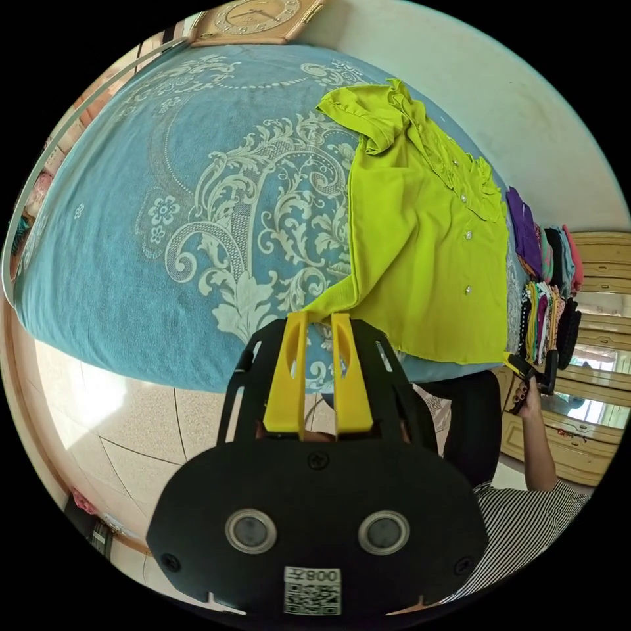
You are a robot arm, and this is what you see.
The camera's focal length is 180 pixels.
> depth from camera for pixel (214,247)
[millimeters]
189 mm
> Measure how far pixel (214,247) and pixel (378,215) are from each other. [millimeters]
229 mm
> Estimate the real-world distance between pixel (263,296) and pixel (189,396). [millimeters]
877 mm
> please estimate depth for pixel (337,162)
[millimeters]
235 mm
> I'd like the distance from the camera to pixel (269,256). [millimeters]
211 mm
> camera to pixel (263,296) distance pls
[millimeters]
211 mm
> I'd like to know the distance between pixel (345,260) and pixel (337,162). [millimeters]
177 mm
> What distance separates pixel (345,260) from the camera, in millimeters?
247 mm
